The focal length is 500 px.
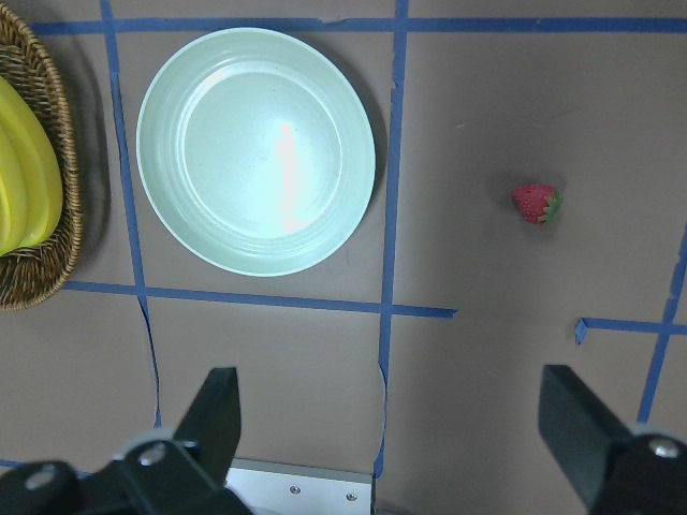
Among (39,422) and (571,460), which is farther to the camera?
(39,422)

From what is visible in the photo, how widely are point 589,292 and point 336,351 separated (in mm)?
230

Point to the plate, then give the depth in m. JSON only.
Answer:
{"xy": [257, 149], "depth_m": 0.414}

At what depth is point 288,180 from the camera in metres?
0.420

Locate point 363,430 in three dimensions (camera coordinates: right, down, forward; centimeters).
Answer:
(1.2, 17.5, 50.1)

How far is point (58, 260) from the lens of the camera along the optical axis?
0.452 m

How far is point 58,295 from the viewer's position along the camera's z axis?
0.498 meters

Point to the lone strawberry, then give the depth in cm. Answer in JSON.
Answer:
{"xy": [535, 201], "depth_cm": 38.0}

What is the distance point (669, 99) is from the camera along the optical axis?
367mm

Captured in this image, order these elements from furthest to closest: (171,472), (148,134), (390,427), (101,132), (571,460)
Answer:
(390,427), (101,132), (148,134), (571,460), (171,472)

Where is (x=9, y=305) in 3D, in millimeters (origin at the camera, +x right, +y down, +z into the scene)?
(-316, 46, 462)

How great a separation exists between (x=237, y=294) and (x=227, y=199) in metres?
0.093

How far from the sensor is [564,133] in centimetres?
38.5

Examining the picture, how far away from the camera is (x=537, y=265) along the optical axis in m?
0.422

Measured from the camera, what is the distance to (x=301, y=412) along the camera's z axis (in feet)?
1.656

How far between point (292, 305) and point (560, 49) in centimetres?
30.3

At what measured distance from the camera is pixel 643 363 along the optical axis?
437mm

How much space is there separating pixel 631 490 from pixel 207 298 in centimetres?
43.3

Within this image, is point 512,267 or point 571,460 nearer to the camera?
point 571,460
